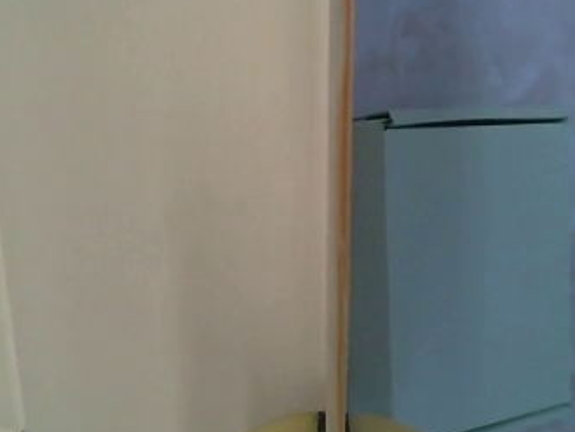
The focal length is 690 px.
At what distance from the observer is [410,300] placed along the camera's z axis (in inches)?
11.56

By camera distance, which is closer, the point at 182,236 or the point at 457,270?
the point at 182,236

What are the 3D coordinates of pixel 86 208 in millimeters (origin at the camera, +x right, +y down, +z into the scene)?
(-43, -2, 149)

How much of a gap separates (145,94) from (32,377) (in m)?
0.088

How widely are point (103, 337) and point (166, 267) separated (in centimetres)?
3.1

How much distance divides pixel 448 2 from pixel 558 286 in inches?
5.89

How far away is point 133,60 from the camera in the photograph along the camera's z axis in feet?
0.418

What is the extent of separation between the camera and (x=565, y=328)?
32.8 cm

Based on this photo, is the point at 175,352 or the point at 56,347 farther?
the point at 56,347

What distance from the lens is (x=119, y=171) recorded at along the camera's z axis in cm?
13.9

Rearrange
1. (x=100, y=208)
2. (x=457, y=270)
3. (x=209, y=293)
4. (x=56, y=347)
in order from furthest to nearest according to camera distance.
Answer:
(x=457, y=270)
(x=56, y=347)
(x=100, y=208)
(x=209, y=293)

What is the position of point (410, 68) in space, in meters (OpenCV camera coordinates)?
(0.060, -0.072, 0.329)

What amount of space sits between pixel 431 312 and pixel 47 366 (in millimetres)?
175

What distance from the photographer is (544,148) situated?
31.3cm

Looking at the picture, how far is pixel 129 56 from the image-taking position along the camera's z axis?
128mm

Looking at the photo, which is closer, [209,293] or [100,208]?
[209,293]

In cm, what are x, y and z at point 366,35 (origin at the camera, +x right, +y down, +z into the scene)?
(3.7, -8.5, 31.8)

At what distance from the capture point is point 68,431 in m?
0.171

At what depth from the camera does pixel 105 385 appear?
6.14 inches

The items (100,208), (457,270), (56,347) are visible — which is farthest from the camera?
(457,270)

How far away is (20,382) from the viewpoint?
0.180 m

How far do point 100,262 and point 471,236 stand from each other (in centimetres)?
19.6

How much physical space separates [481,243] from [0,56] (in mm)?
218
